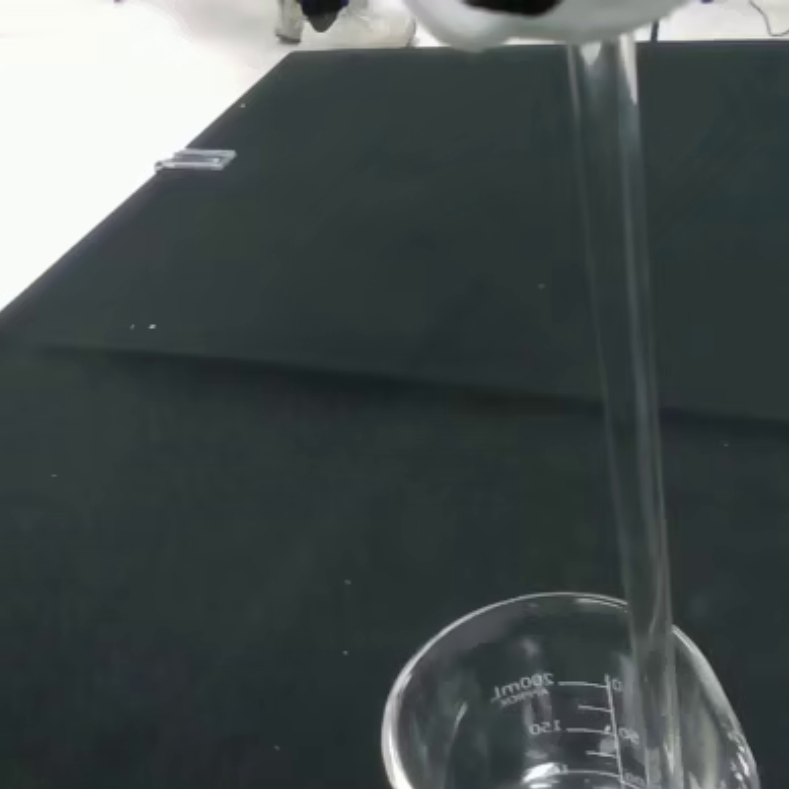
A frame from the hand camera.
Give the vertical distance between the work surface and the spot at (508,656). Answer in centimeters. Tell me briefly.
It's 8.6 centimeters up.
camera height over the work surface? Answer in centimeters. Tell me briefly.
It's 29.2 centimeters up.
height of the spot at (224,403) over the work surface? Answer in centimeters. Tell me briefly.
Its height is 0.0 centimeters.
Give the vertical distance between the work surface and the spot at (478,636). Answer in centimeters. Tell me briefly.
Its height is 9.4 centimeters.
